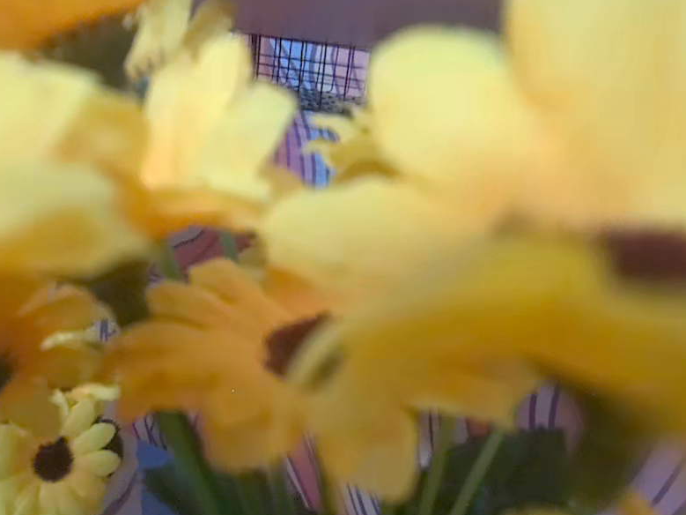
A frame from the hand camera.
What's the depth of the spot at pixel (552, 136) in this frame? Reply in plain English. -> The distance between the lens and the spot at pixel (552, 136) is 59 mm.
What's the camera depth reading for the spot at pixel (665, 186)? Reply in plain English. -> The camera sees the spot at pixel (665, 186) at a depth of 57 mm.
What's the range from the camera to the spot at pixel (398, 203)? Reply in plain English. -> Seen from the camera, the spot at pixel (398, 203) lies at a depth of 61 mm.
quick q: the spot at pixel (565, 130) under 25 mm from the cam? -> No.
